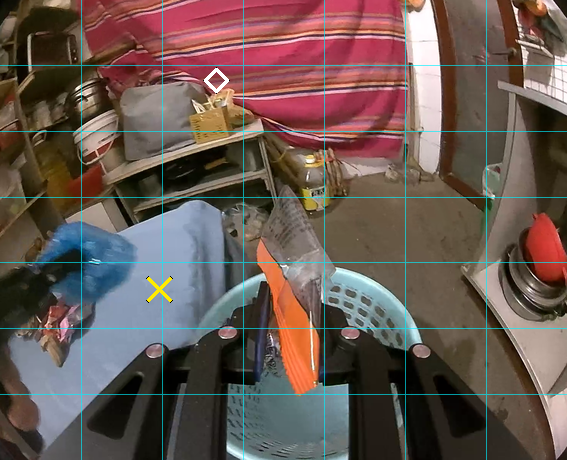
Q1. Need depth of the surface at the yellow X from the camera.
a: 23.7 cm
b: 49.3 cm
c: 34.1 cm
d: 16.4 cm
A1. c: 34.1 cm

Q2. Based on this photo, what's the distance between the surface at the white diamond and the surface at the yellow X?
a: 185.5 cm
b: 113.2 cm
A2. b: 113.2 cm

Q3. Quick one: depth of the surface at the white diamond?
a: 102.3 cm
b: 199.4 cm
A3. a: 102.3 cm

